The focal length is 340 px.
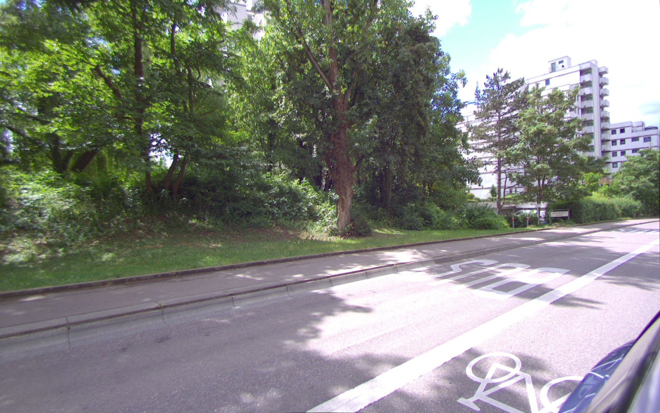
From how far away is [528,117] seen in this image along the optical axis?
23.1 m

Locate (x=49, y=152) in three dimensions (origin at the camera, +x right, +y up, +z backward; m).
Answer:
(-14.88, 2.58, -18.41)

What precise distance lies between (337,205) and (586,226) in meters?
16.6

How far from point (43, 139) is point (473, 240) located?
2142cm

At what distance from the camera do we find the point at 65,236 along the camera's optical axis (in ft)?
30.9

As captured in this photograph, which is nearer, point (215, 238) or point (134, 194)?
point (215, 238)

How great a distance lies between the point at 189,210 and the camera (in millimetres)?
13150

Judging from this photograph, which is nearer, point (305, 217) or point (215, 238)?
point (215, 238)

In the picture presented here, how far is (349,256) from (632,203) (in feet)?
130

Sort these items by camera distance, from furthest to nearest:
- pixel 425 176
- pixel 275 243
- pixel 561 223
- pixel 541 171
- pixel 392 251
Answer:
pixel 541 171 > pixel 561 223 > pixel 425 176 > pixel 275 243 > pixel 392 251

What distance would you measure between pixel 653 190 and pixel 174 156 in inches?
1870

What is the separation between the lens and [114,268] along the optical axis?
6715mm

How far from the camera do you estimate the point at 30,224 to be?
963cm

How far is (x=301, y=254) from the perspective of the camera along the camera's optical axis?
8527 millimetres

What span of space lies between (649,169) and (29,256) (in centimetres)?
5303

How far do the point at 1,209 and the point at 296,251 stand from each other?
845cm

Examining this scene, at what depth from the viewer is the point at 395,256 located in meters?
8.78

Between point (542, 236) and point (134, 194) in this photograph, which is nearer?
point (134, 194)

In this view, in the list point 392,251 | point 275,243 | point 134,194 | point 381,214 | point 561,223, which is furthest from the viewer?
point 561,223

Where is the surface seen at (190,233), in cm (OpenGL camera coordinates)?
(-449, -100, -1136)

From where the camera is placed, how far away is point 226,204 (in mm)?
14131

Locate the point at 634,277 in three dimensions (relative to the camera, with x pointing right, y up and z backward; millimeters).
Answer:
(6241, -1465, -6907)

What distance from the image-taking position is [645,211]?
132 ft
